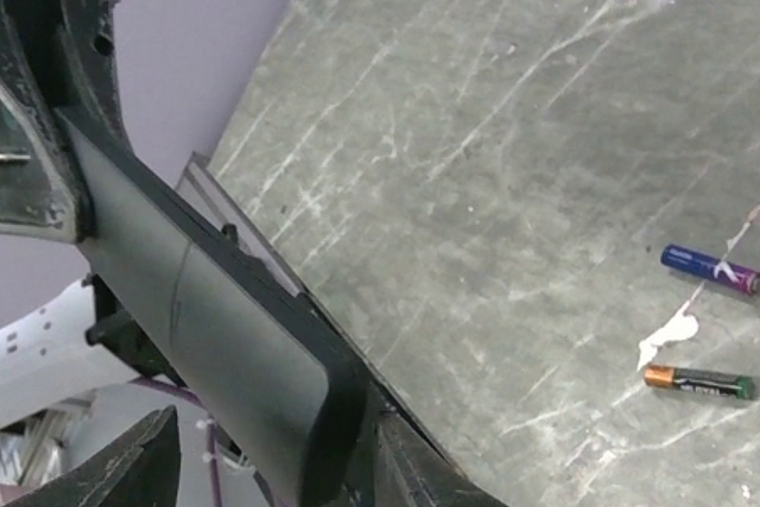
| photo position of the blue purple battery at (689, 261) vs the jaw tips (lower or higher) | higher |
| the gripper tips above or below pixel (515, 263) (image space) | below |
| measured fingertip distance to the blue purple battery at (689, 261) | 253 mm |
